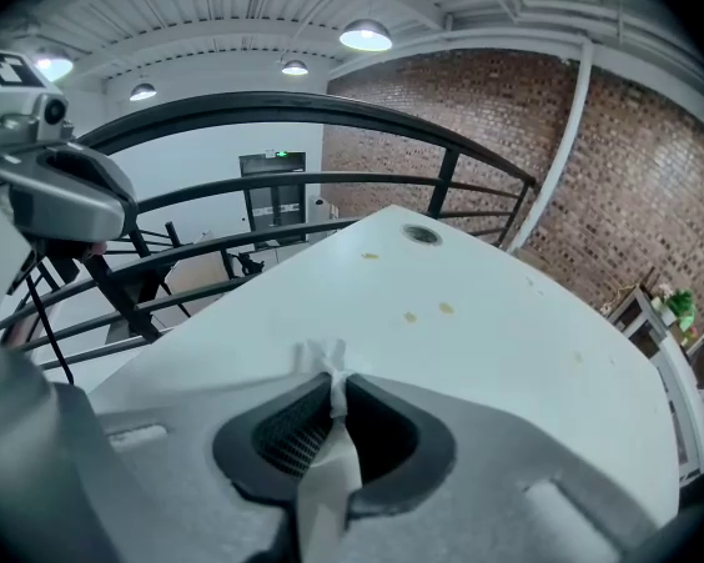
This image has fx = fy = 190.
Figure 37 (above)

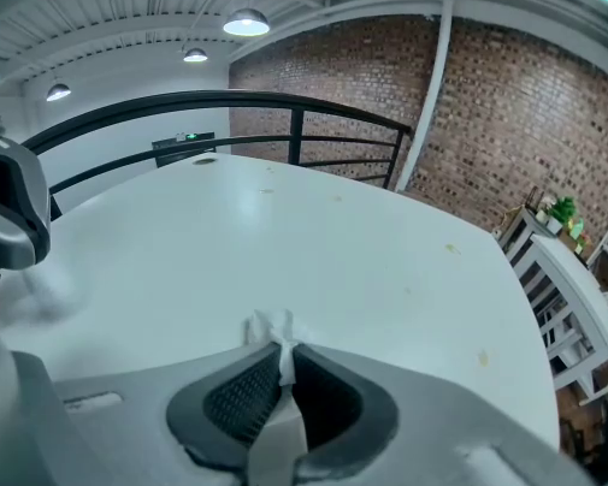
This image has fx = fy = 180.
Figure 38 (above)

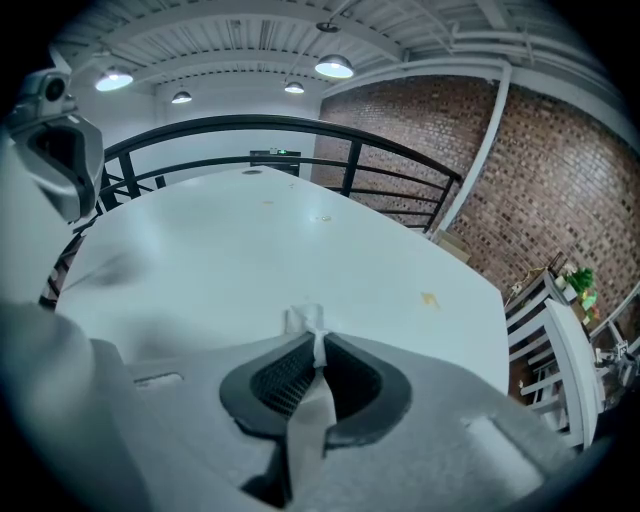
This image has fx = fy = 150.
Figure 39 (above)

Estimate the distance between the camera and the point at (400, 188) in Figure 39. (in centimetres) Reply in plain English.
The depth of the point at (400, 188) in Figure 39 is 225.3 cm.
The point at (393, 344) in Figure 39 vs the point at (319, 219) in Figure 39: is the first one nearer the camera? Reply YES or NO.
YES
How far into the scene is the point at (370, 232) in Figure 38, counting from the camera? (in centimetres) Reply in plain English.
Along the camera's viewing axis, the point at (370, 232) in Figure 38 is 22.9 cm out.
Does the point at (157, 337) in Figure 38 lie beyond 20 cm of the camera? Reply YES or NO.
NO
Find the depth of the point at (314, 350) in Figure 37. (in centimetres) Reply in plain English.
From where the picture was taken, the point at (314, 350) in Figure 37 is about 12.1 cm away.
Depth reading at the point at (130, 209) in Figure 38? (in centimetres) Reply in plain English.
Seen from the camera, the point at (130, 209) in Figure 38 lies at a depth of 21.3 cm.
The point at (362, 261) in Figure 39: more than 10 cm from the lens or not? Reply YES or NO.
YES
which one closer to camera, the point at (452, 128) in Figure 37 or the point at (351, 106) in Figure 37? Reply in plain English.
Between the point at (452, 128) in Figure 37 and the point at (351, 106) in Figure 37, the one closer to the camera is the point at (351, 106) in Figure 37.
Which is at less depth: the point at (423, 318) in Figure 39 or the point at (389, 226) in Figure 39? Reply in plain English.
Checking the point at (423, 318) in Figure 39 against the point at (389, 226) in Figure 39, the one with less depth is the point at (423, 318) in Figure 39.
